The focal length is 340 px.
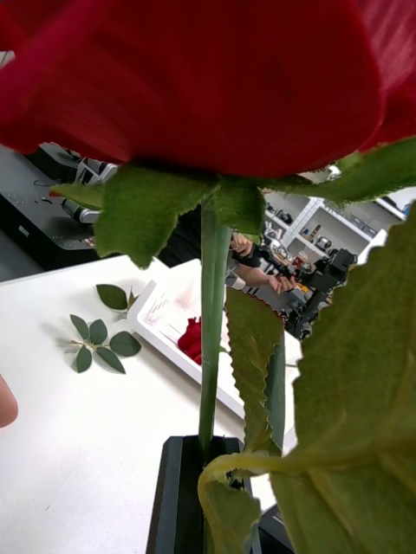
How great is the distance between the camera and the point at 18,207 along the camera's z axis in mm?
2122

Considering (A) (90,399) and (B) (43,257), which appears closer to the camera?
(A) (90,399)

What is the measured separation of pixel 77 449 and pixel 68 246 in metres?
1.874

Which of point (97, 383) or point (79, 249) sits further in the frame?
point (79, 249)

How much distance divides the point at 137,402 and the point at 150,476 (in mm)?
113

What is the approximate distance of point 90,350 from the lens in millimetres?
529

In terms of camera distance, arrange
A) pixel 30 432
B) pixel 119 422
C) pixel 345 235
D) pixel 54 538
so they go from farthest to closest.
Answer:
pixel 345 235, pixel 119 422, pixel 30 432, pixel 54 538

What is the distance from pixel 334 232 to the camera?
517.2cm

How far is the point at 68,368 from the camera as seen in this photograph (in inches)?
18.62

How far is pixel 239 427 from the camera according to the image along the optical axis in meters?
0.592

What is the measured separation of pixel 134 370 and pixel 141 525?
0.764ft

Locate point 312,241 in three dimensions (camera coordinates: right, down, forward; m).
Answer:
(1.653, -0.551, 5.289)

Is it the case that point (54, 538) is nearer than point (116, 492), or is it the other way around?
point (54, 538)

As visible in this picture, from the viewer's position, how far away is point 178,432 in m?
0.496

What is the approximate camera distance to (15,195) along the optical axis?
2251 millimetres

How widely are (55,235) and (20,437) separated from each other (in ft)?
6.370

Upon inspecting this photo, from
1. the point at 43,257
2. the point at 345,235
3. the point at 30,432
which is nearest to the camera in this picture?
the point at 30,432

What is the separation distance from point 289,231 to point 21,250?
4.152 metres

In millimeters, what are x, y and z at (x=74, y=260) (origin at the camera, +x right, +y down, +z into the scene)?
(-828, -103, 2142)

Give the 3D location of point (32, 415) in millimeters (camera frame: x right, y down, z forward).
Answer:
(-198, 157, 383)

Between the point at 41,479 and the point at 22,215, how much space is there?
2080 millimetres

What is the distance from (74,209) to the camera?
2.293 m

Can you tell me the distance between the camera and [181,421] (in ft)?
1.707
